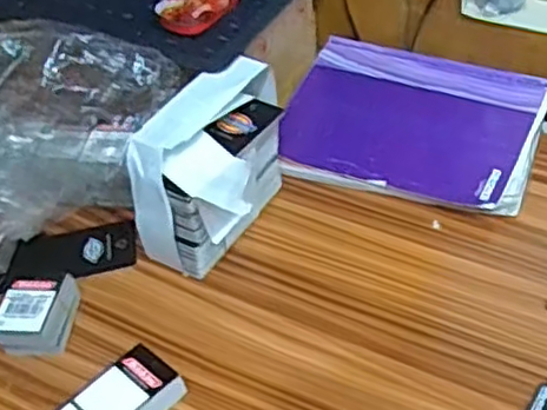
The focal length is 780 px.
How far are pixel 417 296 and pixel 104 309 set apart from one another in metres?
0.22

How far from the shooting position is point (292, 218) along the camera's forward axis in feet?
1.95

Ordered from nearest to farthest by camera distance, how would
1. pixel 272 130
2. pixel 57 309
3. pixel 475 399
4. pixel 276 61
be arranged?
pixel 475 399, pixel 57 309, pixel 272 130, pixel 276 61

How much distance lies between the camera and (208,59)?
574 millimetres

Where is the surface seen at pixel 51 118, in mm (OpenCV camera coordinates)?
(-179, -70, 636)

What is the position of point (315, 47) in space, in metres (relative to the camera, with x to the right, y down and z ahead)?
(0.037, -0.140, 0.691)

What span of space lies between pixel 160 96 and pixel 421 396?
27.0 cm

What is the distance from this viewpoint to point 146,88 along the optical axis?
546 mm

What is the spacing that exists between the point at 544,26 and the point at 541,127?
82mm

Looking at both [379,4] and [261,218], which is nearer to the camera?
[261,218]

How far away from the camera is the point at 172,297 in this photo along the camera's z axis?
1.821 ft

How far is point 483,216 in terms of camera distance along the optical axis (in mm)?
572

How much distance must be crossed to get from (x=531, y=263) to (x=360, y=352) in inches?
5.45

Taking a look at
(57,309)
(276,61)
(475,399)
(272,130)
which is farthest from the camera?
(276,61)

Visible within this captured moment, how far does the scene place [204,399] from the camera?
495mm

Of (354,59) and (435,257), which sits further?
(354,59)

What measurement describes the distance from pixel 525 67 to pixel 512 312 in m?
0.23

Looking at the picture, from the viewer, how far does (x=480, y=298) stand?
521 mm

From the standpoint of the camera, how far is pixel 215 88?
547mm

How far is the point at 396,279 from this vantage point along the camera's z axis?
54.6 cm

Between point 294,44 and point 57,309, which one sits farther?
point 294,44

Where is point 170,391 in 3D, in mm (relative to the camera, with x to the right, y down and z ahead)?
(-62, 113, 472)

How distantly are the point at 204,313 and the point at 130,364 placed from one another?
0.08 m
